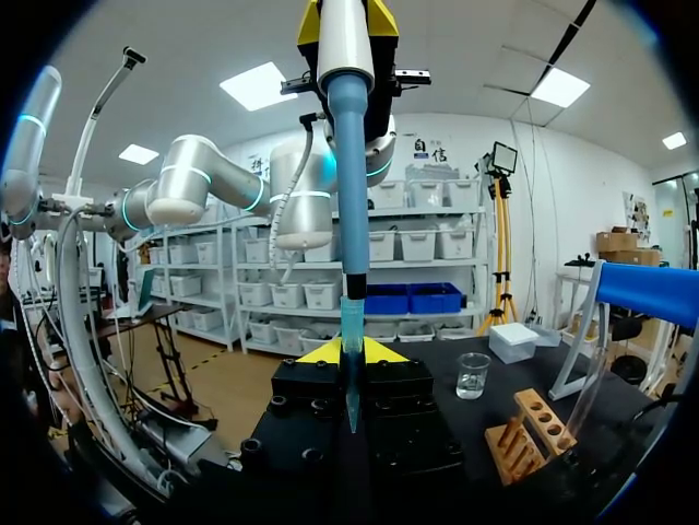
Question: How long would a straight line from the spot at pixel [304, 183] to the spot at pixel [201, 329] be in m?
Answer: 2.89

Question: depth from camera for the spot at pixel [406, 245]
Answer in m.
Answer: 1.73

Question: Guess how far the spot at pixel [201, 329] is from the lens. Answer in m.
Answer: 2.31

Question: Which of the two, the spot at pixel [304, 183] or the spot at pixel [208, 308], is further from the camera?
Answer: spot at pixel [208, 308]

Question: Taking 4 m as the threshold, is the spot at pixel [328, 290] beyond it from the camera? (Y/N)
Answer: N.

Question: Compared with the spot at pixel [257, 395], is the spot at pixel [253, 260] closer to the camera? (Y/N)
Answer: N.

Question: Not the pixel distance, the real one: how far is the spot at pixel [208, 308] from the spot at pixel [257, 395] in m?
Answer: 1.66

